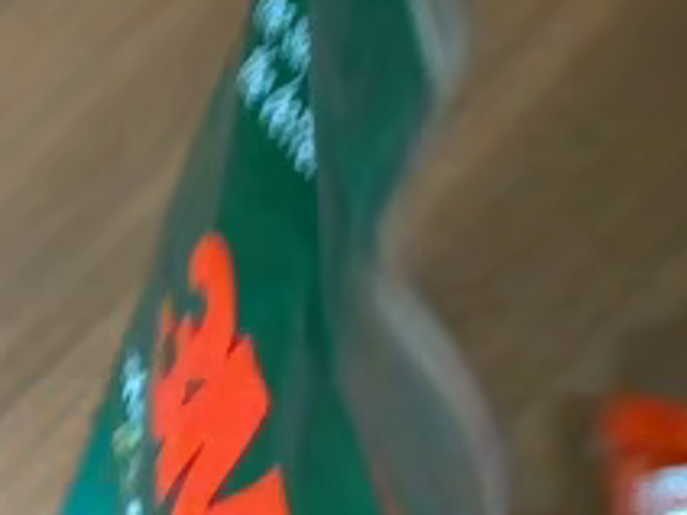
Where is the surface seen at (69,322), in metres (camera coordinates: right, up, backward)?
(-0.086, -0.020, -0.341)

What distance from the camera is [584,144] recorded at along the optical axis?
301 mm

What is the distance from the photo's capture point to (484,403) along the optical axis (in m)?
0.284

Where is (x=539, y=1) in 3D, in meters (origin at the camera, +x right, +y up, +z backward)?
(0.062, 0.080, -0.323)

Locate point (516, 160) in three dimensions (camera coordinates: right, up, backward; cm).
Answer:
(5.1, 2.9, -30.6)

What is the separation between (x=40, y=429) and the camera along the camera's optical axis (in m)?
0.330

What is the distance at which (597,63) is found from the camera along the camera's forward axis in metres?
0.308

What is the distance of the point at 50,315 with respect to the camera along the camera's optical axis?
1.129 ft

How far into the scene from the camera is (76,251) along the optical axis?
35.0cm

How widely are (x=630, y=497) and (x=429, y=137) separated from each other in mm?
121

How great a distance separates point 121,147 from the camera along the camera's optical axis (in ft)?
1.177

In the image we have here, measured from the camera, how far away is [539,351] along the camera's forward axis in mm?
284

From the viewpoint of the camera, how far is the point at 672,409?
260 mm
